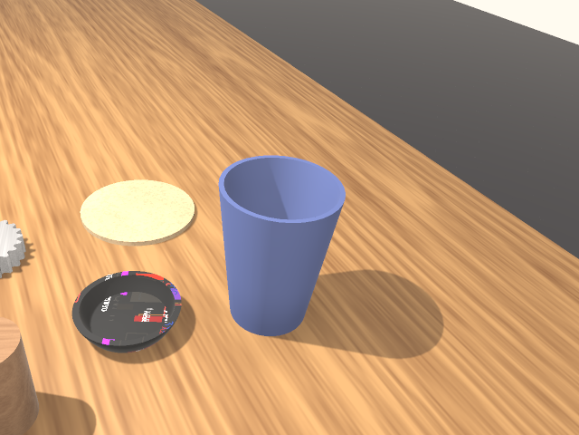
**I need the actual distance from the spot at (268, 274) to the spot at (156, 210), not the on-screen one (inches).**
7

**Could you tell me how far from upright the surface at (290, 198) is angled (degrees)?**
7

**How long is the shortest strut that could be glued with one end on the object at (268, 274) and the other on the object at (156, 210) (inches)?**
3

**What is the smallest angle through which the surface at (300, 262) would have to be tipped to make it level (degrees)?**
83

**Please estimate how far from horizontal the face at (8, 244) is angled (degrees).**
0

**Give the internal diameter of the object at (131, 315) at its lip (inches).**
2

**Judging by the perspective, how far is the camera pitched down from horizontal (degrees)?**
34

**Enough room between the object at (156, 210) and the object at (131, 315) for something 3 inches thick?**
No.

